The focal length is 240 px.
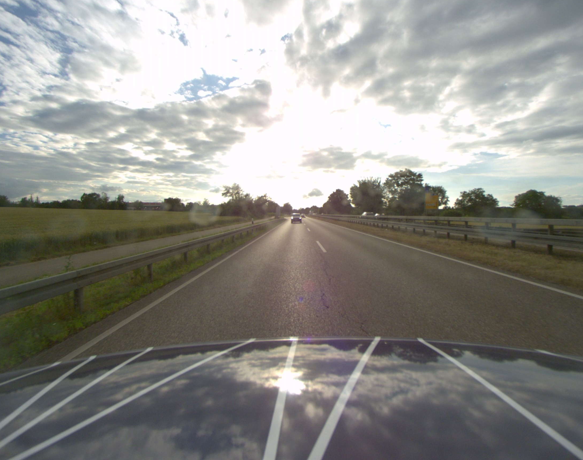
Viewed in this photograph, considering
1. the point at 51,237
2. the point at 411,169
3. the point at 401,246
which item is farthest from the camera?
the point at 411,169

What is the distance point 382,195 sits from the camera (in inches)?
2479

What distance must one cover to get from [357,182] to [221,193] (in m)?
42.1

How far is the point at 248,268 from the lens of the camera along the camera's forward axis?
7.70m

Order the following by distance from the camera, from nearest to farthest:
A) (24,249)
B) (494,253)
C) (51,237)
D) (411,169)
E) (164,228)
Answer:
1. (494,253)
2. (24,249)
3. (51,237)
4. (164,228)
5. (411,169)

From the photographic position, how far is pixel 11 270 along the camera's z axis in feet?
32.7

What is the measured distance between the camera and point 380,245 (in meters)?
11.8

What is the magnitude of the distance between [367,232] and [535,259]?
37.0 ft

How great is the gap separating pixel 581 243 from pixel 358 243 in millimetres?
7520

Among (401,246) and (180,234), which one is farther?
(180,234)

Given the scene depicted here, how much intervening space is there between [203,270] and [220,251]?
162 inches

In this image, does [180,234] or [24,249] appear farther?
[180,234]

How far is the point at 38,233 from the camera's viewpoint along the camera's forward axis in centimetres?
1504

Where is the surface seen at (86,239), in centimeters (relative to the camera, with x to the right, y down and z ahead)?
(-1225, 55, 1482)

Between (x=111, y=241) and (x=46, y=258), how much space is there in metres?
4.86

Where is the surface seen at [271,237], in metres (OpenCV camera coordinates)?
(-1.40, 0.47, 17.61)

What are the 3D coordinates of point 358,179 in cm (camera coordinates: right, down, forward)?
(1870, -1413, 6624)

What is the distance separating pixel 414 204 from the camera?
4121cm

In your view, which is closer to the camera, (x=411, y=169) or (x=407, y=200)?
(x=407, y=200)

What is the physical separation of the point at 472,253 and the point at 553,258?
226cm

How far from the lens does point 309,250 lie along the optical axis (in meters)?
10.6

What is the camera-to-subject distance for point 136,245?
1680 cm

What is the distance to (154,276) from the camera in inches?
254
